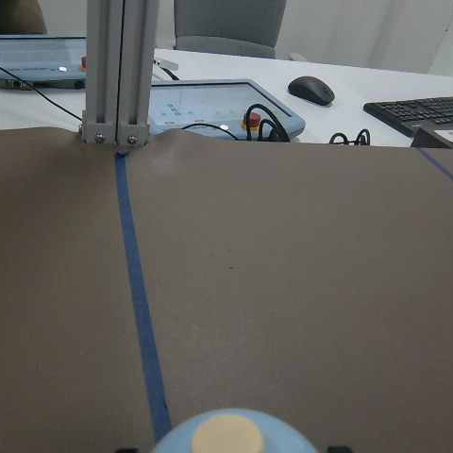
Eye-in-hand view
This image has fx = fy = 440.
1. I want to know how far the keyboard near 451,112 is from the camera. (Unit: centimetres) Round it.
98
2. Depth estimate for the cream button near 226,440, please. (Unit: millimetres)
146
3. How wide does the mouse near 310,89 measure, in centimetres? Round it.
6
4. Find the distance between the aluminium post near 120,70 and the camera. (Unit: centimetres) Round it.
42
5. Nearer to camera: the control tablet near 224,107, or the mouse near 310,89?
control tablet
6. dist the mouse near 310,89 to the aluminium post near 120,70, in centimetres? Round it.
61
